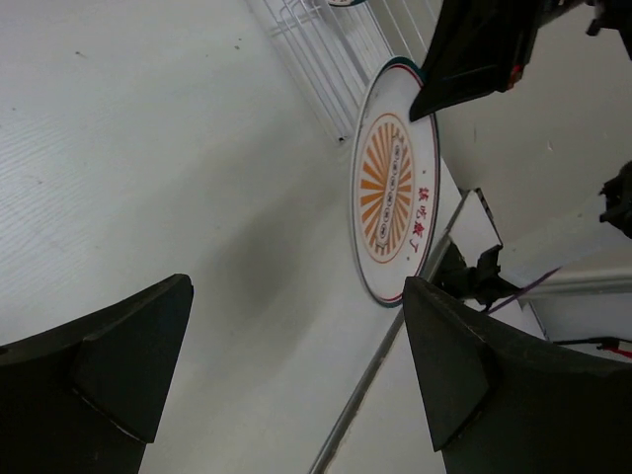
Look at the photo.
**Check which of point (145, 213) and point (400, 439) is farther from the camera. Answer in a sentence.**
Point (400, 439) lies farther out.

**Check which of point (413, 290) and point (504, 160) is farther from the camera. Answer in a sentence.**
Point (504, 160) lies farther out.

**Check which of point (427, 236) and point (450, 166) is farther from the camera. Answer in a sentence.**
Point (450, 166) lies farther out.

